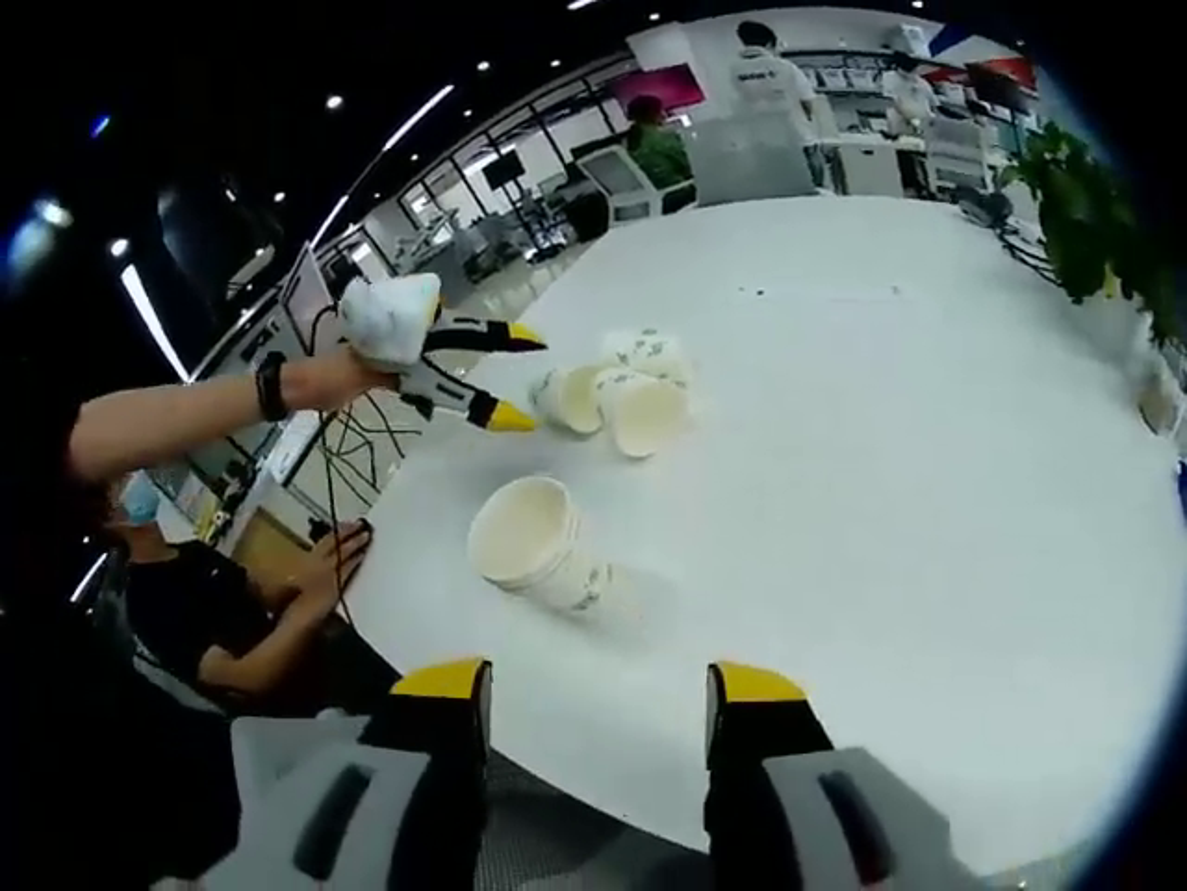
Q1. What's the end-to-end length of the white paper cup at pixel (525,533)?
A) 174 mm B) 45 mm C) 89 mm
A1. C)

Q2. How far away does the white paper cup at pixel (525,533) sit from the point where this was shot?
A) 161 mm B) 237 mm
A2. B)

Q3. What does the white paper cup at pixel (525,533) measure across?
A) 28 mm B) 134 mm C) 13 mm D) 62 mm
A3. D)

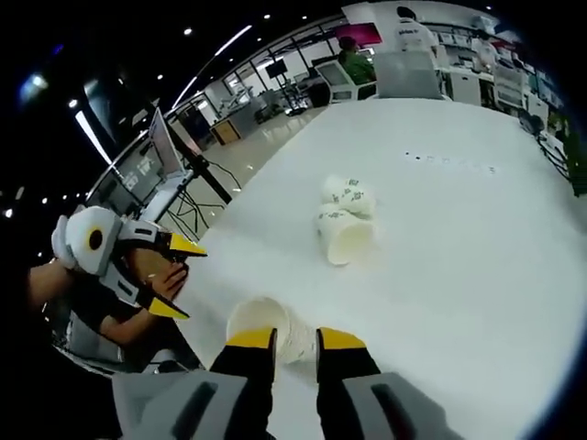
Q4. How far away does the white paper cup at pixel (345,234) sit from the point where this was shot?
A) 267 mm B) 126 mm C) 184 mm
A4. A)

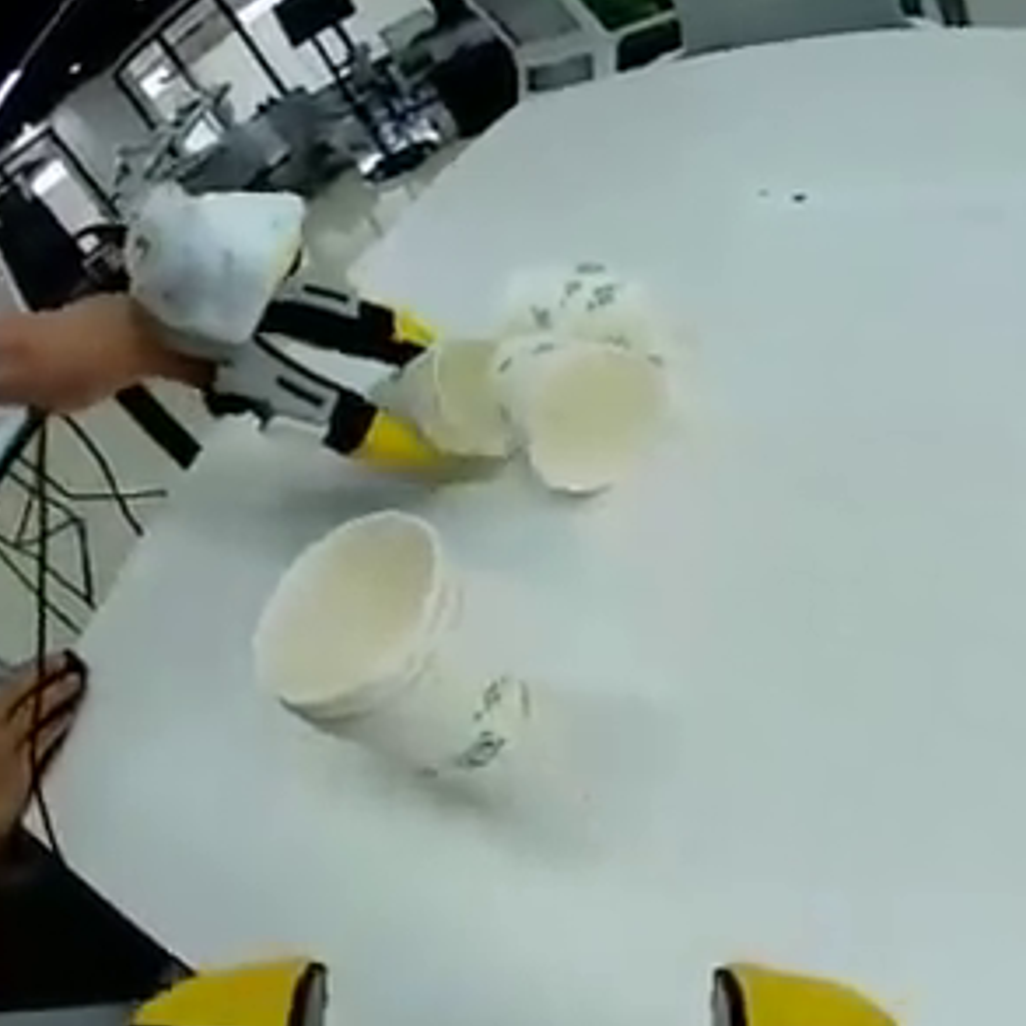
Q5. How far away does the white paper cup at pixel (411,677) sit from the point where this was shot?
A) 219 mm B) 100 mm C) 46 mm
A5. A)

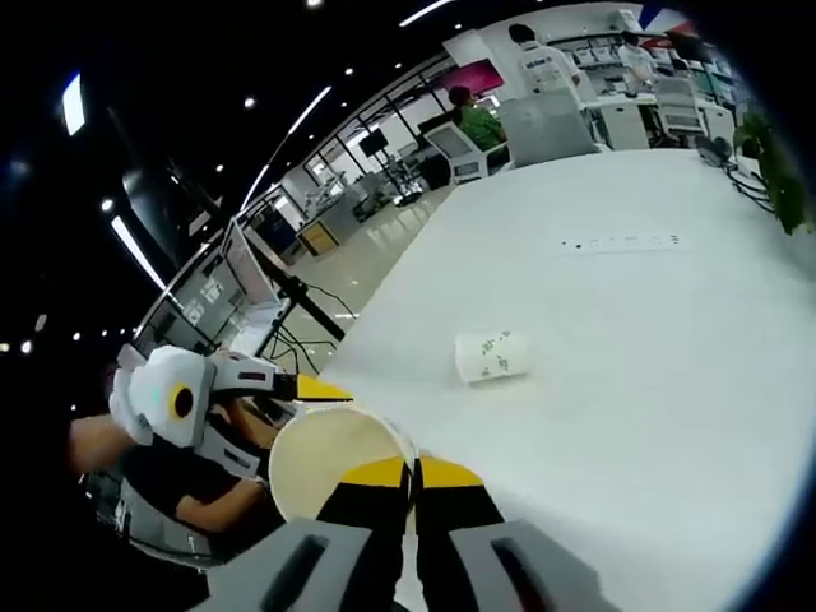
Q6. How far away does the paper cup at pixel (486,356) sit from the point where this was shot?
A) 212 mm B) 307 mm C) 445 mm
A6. B)

